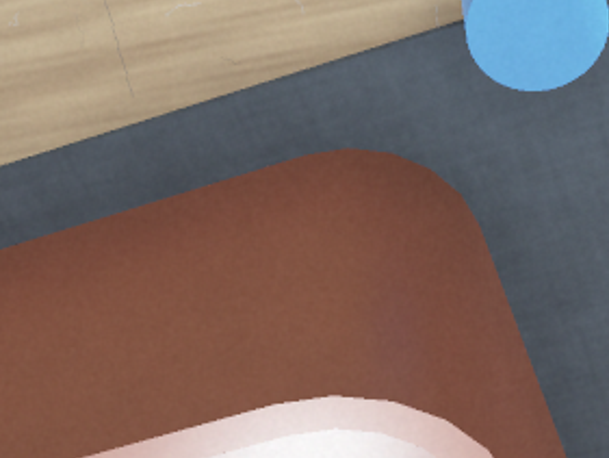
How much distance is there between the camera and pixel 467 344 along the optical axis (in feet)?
0.75

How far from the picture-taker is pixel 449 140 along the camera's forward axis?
0.27 m

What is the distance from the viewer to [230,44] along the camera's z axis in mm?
263

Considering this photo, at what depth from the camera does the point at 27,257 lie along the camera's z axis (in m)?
0.29

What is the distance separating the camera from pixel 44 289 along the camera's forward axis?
27.0 cm
